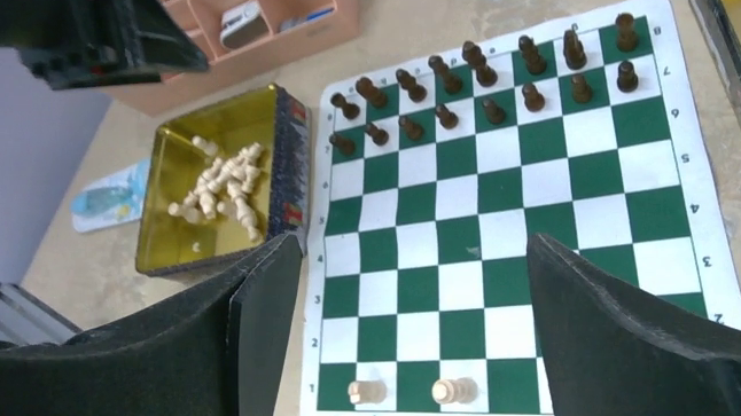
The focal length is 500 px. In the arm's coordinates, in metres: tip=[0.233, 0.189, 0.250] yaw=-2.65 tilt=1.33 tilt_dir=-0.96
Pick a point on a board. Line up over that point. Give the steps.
Board: pixel (589, 173)
Spot straight below the gripper: (567, 335)
Error right in the image ≈ 0.030 m
Error up in the image ≈ 0.115 m
Image right, in the arm's axes = (cos(yaw), sin(yaw)) = (cos(-2.65), sin(-2.65)) = (-0.882, -0.472)
Image up, in the arm's axes = (-sin(yaw), cos(yaw)) = (0.472, -0.882)
Move = error right × image right + error up × image up = 0.030 × (-0.882, -0.472) + 0.115 × (0.472, -0.882) = (0.028, -0.116) m
Goal = tip + move = (0.233, 0.189) + (0.028, -0.116) = (0.261, 0.073) m
Distance to move = √(0.028² + (-0.116)²) = 0.119 m
Lined up before moving (within 0.02 m)? 0.119 ≥ 0.02, so no
